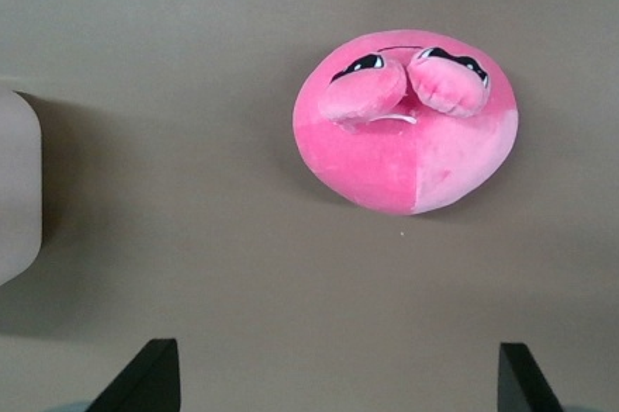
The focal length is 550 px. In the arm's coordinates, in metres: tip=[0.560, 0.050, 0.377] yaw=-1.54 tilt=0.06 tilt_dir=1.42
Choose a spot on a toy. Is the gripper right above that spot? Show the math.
Toy: at (407, 114)
Where the gripper would land: (384, 198)
Gap right in the picture ≈ 0.019 m
Gap up in the picture ≈ 0.067 m
Picture right, in the arm's axes = (cos(yaw), sin(yaw)) = (cos(-1.54), sin(-1.54)) = (0.031, -1.000)
Picture up, in the arm's axes = (-sin(yaw), cos(yaw)) = (1.000, 0.031)
Move = gap right * picture right + gap up * picture up = 0.019 * (0.031, -1.000) + 0.067 * (1.000, 0.031) = (0.068, -0.017) m
New position = tip + move = (0.560, 0.050) + (0.068, -0.017) = (0.628, 0.033) m
Distance to move = sqrt(0.068^2 + (-0.017)^2) = 0.070 m
Lined up (within 0.02 m)? 0.070 >= 0.02, so no
